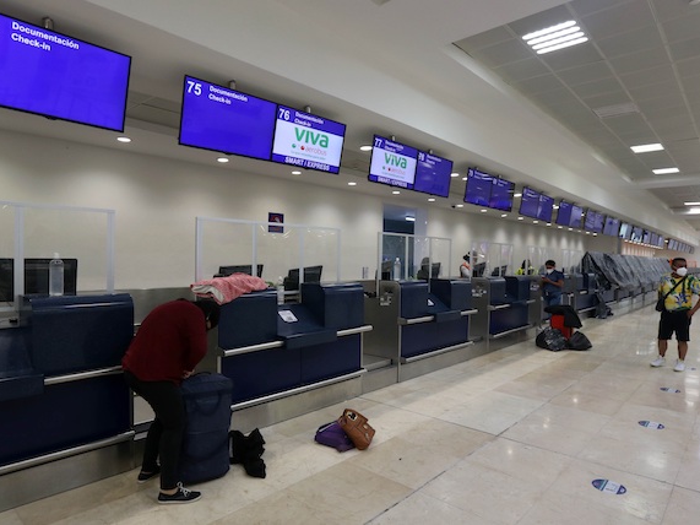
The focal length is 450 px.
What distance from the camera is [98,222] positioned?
282 inches

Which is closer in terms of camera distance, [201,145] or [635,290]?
[201,145]

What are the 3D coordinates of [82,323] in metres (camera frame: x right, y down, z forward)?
(-1.79, 0.41, 3.00)

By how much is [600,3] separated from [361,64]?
92.5 inches

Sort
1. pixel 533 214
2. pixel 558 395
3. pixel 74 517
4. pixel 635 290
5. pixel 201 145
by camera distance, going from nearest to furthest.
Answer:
pixel 74 517
pixel 201 145
pixel 558 395
pixel 533 214
pixel 635 290

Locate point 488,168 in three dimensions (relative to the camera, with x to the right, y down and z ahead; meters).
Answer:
(2.48, -1.68, 8.13)

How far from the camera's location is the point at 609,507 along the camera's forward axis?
2847 mm

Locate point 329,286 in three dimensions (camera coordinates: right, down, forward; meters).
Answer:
(-0.22, 0.25, 4.74)

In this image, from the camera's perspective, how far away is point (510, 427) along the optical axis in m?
4.18

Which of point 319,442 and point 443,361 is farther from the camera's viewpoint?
point 443,361

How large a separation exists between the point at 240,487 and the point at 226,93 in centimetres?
326

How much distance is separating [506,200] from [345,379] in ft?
17.6

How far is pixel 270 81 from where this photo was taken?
4321 millimetres

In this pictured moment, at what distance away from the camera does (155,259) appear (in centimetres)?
796

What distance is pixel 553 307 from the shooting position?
27.9ft

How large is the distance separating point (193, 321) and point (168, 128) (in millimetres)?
5072

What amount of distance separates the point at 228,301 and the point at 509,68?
4482 millimetres

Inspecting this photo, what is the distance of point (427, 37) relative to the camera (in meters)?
4.69

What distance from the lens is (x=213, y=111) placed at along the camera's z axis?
4.05 m

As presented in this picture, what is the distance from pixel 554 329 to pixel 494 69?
15.8 ft

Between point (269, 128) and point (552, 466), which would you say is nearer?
point (552, 466)

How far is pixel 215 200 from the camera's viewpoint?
8.70m

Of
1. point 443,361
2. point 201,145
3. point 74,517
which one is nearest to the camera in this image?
point 74,517
